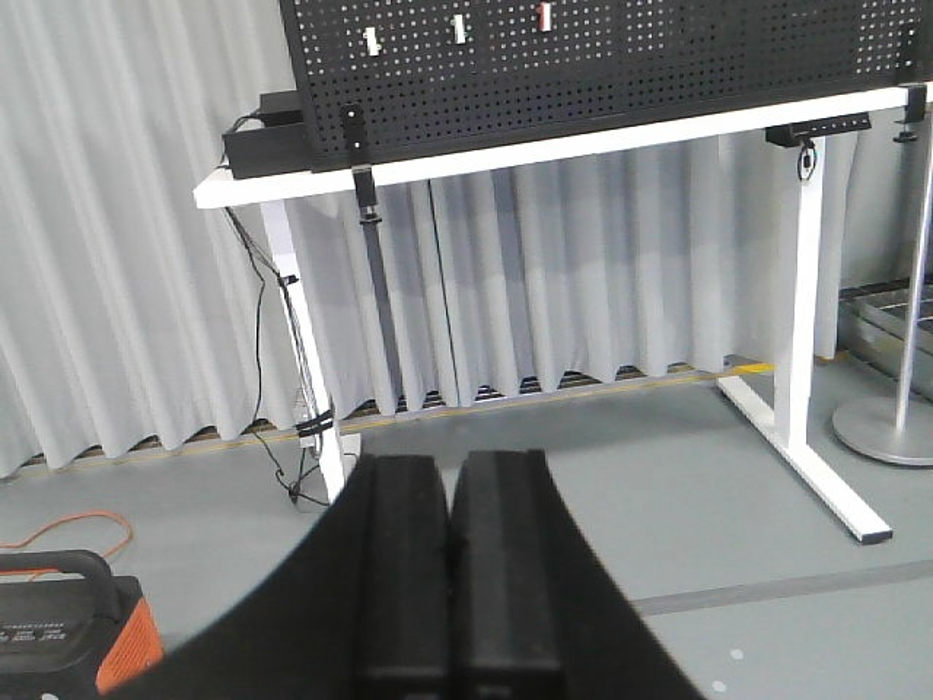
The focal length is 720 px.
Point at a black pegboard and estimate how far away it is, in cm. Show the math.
Position in the image: (620, 61)
Edges: (298, 84), (895, 84)
Size in pixels = 895 − 298 = 597 px
True size ≈ 92.6 cm
Distance = focal length × true size ÷ size in pixels = 720 × 92.6 ÷ 597 = 111.7 cm
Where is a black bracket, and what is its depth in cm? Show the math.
Position in the image: (352, 113)
Edges: (350, 105), (371, 222)
Size in pixels = √((371 − 350)² + (222 − 105)²) = 119 px
True size ≈ 17.5 cm
Distance = focal length × true size ÷ size in pixels = 720 × 17.5 ÷ 119 = 105.9 cm
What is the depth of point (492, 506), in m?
0.096
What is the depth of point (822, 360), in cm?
203.0
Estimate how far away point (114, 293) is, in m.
1.848
